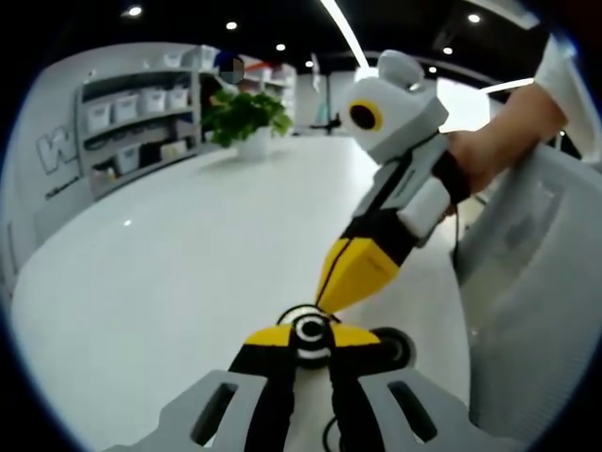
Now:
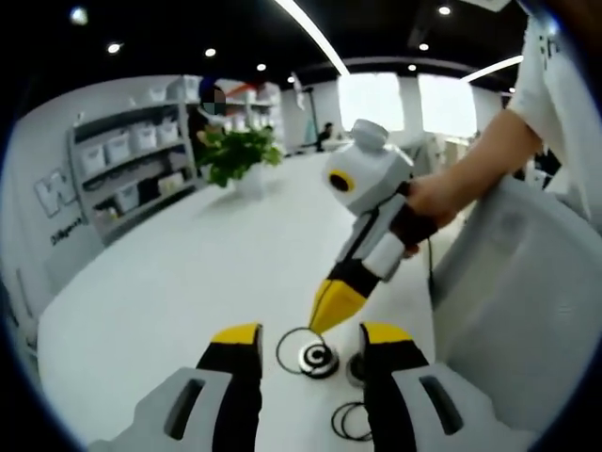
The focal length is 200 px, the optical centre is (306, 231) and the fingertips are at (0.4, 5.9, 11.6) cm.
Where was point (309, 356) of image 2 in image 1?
[298, 330]
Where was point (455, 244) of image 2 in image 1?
[485, 216]
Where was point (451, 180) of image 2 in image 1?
[490, 135]
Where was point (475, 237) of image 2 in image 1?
[508, 209]
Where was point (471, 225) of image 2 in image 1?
[503, 196]
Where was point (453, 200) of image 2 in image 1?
[492, 158]
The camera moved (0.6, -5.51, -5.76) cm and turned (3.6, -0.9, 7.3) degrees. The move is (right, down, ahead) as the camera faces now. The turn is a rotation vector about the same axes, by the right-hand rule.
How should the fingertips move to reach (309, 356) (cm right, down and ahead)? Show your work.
Match in image 1: (298, 330)
Lens distortion: too large to triangulate
Depth by eye ≈ 17.7 cm
Right of the camera ≈ 0.3 cm
Down from the camera ≈ 12.8 cm
Offset = (right, down, depth) − fingertips = (0.3, 12.8, 17.7) − (0.4, 5.9, 11.6) = (-0.1, 6.9, 6.1) cm
Between the fingers? no
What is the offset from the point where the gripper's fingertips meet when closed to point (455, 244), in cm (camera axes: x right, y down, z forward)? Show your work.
Match in image 1: (485, 216)
Lens distortion: too large to triangulate
Depth by eye ≈ 23.1 cm
Right of the camera ≈ 21.6 cm
Down from the camera ≈ 1.8 cm
Offset = (right, down, depth) − fingertips = (21.6, 1.8, 23.1) − (0.4, 5.9, 11.6) = (21.2, -4.1, 11.5) cm
Between the fingers? no
